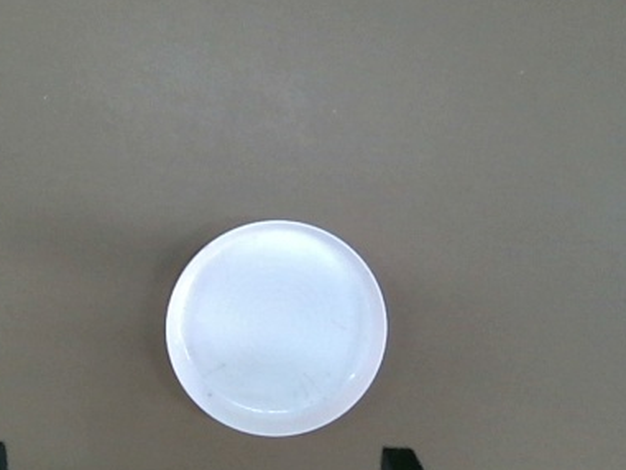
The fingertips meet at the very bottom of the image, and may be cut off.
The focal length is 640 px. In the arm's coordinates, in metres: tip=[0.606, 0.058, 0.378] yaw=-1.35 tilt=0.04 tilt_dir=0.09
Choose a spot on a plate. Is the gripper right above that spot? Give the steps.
Plate: at (276, 319)
Going straight down, the gripper lands at: (223, 266)
Error right in the picture ≈ 0.045 m
Error up in the picture ≈ -0.047 m
Picture right, in the arm's axes = (cos(yaw), sin(yaw)) = (cos(-1.35), sin(-1.35)) = (0.219, -0.976)
Picture up, in the arm's axes = (-sin(yaw), cos(yaw)) = (0.976, 0.219)
Move = error right · picture right + error up · picture up = 0.045 · (0.219, -0.976) + (-0.047) · (0.976, 0.219) = (-0.036, -0.054) m
Target = tip + move = (0.606, 0.058) + (-0.036, -0.054) = (0.570, 0.004) m
Length of the move = √((-0.036)² + (-0.054)²) = 0.065 m
Lined up (within 0.02 m)? 0.065 ≥ 0.02, so no
